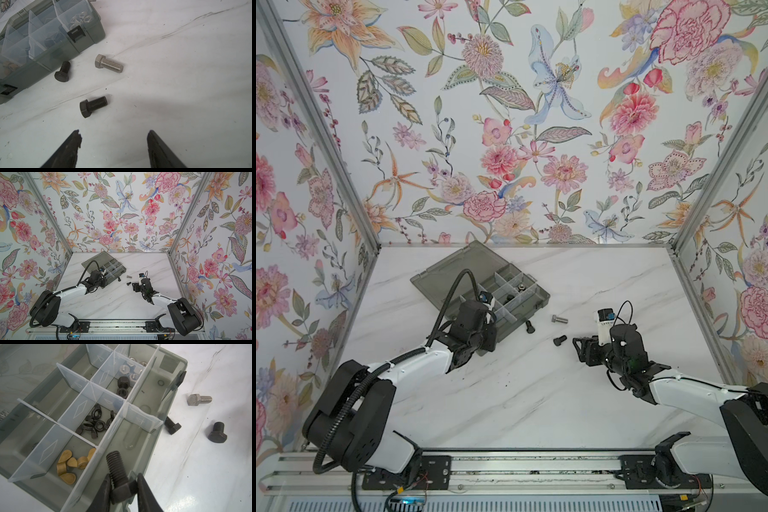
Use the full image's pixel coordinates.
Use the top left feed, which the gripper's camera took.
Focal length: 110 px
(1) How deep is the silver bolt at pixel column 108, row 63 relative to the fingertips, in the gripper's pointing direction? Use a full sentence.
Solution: The gripper's remaining advance to be level with the silver bolt at pixel column 108, row 63 is 11 centimetres.
